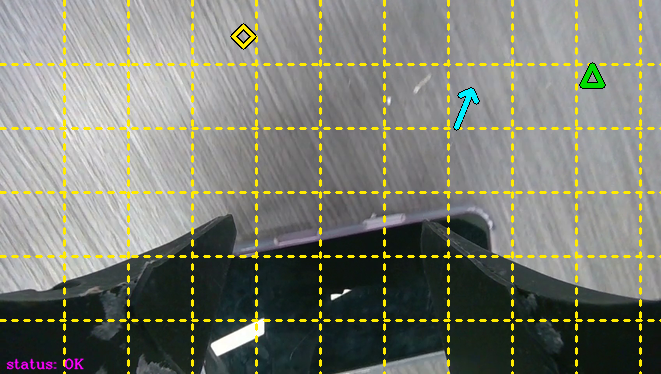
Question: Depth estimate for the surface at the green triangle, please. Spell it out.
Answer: Seventeen centimetres

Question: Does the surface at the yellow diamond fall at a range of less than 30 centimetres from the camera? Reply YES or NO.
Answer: YES

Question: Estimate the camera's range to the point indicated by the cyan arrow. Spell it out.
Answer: Sixteen centimetres

